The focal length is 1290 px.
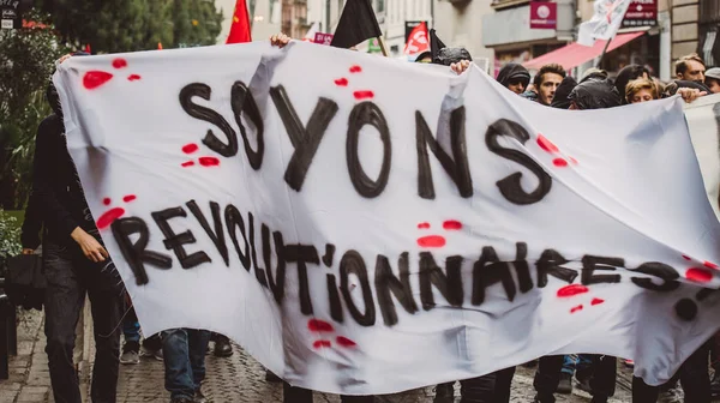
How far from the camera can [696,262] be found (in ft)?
18.2

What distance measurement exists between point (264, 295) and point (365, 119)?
2.90 feet

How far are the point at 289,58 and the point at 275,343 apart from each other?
4.13 ft

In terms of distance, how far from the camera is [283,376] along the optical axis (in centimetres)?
557

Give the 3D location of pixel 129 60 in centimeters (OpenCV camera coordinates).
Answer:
(-105, -64, 590)

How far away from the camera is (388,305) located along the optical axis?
550 centimetres

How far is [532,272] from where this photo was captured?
559 cm

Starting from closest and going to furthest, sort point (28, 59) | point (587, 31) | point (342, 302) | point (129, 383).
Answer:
point (342, 302) < point (129, 383) < point (28, 59) < point (587, 31)

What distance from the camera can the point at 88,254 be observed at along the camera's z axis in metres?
5.86

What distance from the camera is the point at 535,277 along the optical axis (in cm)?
559

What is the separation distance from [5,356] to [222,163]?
258 cm

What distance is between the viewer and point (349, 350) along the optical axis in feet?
17.9

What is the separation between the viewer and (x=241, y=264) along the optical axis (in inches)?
224

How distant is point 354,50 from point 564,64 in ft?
59.2

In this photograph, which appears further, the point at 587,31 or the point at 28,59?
the point at 587,31

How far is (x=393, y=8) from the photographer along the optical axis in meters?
46.9

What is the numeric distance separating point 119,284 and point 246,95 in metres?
1.09

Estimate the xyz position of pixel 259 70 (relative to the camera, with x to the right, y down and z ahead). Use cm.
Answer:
(-45, -58, 575)

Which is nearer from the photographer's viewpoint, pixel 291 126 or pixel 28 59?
pixel 291 126

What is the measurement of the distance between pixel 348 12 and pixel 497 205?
145 cm

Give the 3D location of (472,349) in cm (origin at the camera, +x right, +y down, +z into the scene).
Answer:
(48, 64, 554)

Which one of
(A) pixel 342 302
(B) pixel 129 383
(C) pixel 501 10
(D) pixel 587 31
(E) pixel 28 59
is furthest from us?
(C) pixel 501 10
